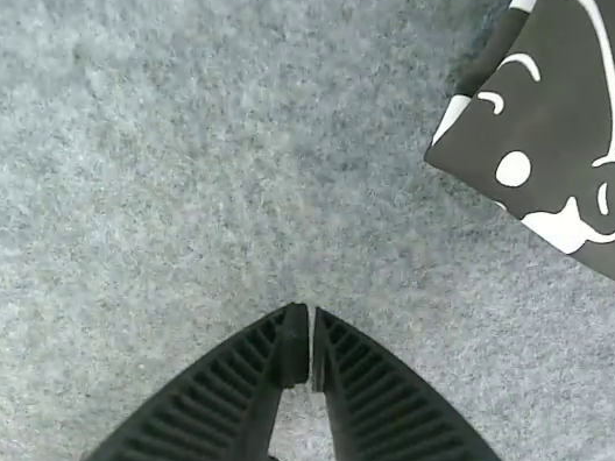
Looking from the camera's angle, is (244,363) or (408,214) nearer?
(244,363)

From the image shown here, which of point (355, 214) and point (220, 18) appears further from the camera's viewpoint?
point (355, 214)

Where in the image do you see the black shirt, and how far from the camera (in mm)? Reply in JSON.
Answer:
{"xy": [613, 107], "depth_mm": 158}

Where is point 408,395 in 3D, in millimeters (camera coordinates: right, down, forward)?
(19, 31, 99)

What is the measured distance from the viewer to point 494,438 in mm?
252

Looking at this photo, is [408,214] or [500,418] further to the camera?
[500,418]

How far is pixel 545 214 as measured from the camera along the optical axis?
0.537 feet

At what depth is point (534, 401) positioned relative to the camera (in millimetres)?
247

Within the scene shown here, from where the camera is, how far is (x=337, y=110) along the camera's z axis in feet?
0.661

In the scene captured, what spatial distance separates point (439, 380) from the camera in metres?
0.243

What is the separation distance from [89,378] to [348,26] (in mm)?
202

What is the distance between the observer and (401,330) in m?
0.235

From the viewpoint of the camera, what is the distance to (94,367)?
0.850 feet

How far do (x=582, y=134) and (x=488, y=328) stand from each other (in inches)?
4.17

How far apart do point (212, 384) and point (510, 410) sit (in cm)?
19.5

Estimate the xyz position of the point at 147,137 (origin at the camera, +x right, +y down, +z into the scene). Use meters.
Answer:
(-0.063, -0.036, 0.212)

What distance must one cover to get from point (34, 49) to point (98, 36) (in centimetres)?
2.5

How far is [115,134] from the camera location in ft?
0.699
